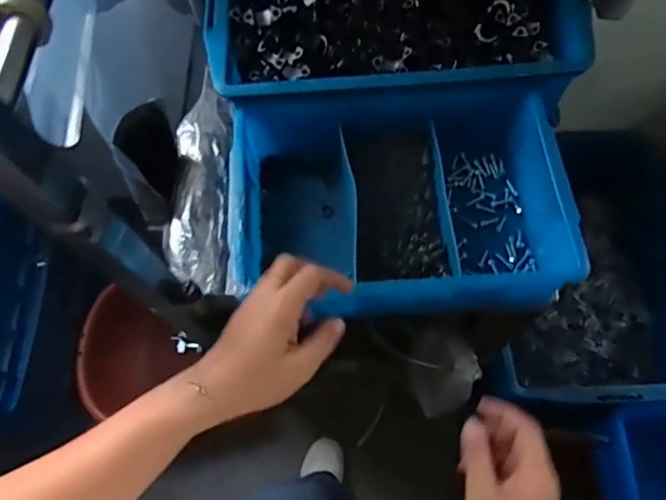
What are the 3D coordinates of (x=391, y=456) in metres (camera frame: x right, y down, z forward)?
(0.150, 0.527, 1.311)

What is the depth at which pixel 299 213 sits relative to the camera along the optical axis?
2.088ft

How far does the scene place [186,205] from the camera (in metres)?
0.636

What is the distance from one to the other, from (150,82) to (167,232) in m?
0.403

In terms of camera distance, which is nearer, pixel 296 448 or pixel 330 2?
pixel 330 2

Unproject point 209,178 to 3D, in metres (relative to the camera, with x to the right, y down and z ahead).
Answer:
(-0.158, -0.091, 0.657)

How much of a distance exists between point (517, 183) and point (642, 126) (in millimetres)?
826

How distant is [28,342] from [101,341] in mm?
277

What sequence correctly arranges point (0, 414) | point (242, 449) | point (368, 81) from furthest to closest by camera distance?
point (242, 449) > point (0, 414) > point (368, 81)

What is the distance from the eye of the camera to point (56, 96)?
1.457 feet

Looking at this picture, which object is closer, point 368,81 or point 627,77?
point 368,81

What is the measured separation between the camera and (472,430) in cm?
41.1

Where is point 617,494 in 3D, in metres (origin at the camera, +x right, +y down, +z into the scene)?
(0.597, 0.514, 1.080)

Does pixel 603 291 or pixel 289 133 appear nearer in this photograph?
pixel 289 133

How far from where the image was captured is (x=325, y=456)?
1.349 metres

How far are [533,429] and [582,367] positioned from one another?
0.954 metres

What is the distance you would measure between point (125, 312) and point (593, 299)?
49.00 inches

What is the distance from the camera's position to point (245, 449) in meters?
1.349

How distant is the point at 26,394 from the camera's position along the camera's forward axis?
1.130m

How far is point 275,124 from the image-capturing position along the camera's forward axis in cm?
62.0

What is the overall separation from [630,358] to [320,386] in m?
0.774

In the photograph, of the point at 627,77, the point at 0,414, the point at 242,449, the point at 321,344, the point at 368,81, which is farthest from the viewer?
the point at 242,449

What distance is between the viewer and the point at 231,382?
1.161ft
